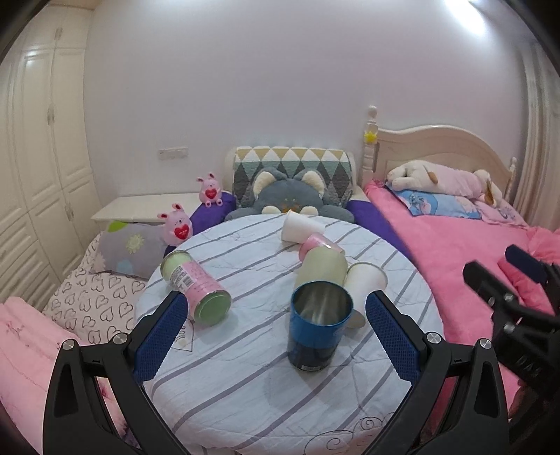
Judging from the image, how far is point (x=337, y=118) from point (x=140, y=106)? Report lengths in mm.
Approximately 1349 millimetres
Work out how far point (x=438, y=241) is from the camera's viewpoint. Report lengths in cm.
Approximately 72.9 centimetres
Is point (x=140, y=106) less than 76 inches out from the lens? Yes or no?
Yes
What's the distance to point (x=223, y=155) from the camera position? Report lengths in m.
Approximately 1.306 metres
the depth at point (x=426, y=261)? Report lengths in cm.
Approximately 64.0 centimetres
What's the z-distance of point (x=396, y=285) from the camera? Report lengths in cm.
Approximately 35.7 centimetres
